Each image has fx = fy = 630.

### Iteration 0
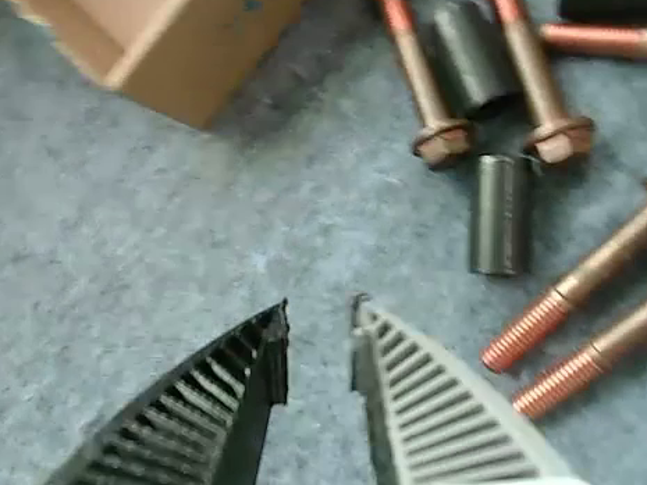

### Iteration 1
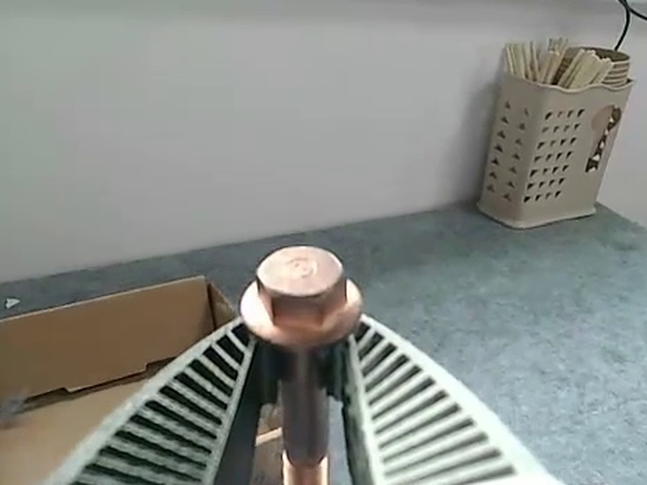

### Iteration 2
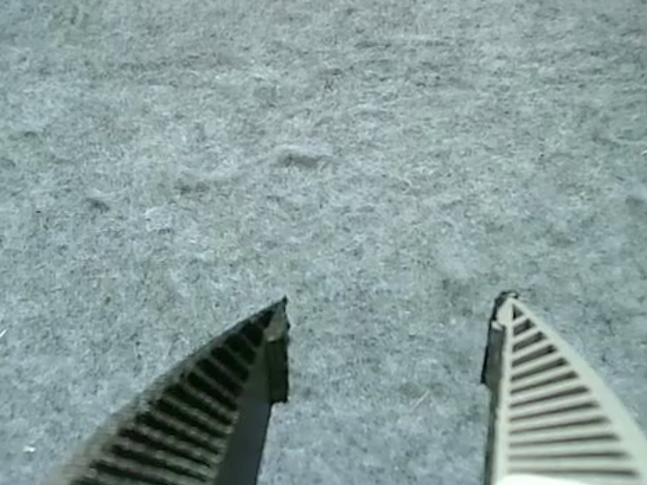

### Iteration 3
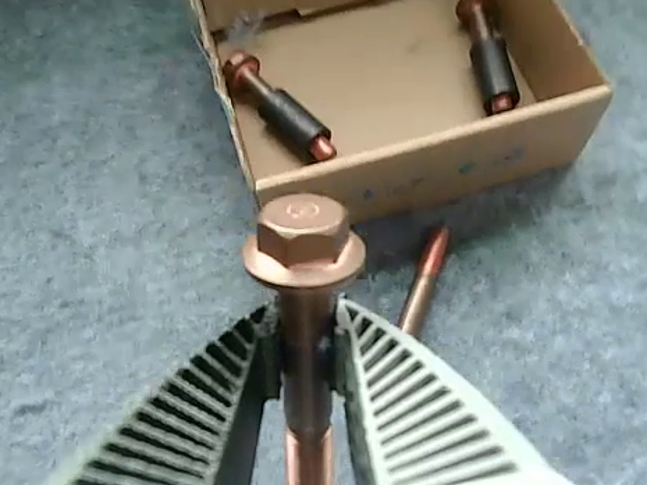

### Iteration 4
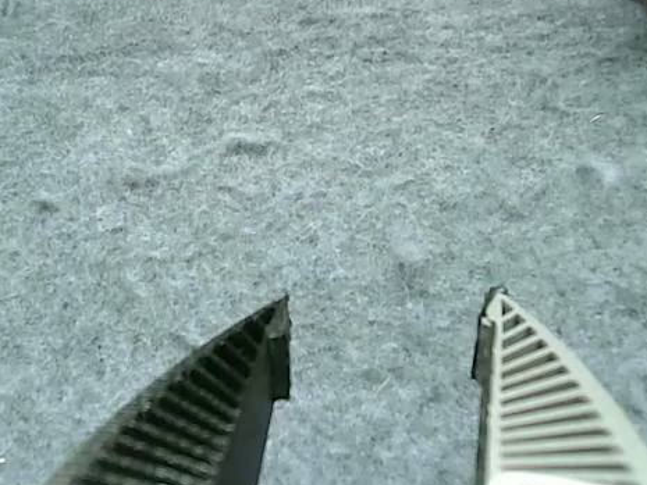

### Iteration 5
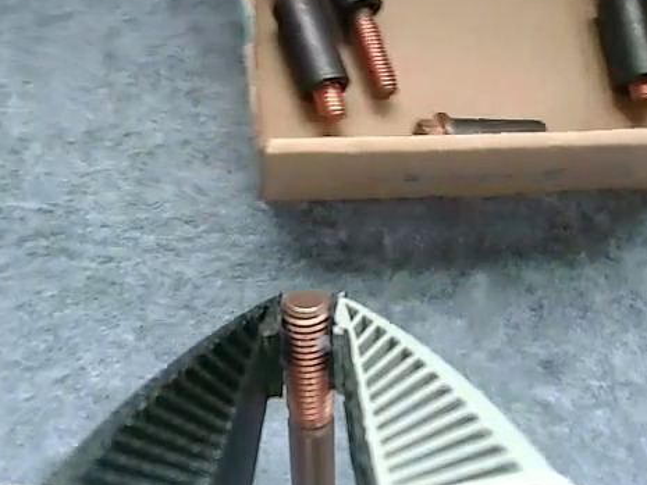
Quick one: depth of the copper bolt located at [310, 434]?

around 12.5 cm

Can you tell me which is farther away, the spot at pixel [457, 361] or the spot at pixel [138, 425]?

the spot at pixel [457, 361]

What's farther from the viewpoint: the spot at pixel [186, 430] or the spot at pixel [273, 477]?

the spot at pixel [273, 477]

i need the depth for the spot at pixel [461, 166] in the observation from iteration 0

around 19.7 cm

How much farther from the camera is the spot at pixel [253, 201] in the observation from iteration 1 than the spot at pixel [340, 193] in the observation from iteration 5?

37.3 cm

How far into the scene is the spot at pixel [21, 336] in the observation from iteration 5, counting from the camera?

around 19.4 cm

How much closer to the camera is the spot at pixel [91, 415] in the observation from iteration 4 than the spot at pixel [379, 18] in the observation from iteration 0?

4.1 cm

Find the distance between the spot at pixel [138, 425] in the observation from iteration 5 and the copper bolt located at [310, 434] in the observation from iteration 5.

around 4.5 cm

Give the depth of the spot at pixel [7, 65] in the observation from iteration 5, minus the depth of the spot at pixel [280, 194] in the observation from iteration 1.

-38.0 cm

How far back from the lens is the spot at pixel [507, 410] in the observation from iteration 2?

around 9.5 cm

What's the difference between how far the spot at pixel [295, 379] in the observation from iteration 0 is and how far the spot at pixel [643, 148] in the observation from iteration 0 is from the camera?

around 3.3 cm

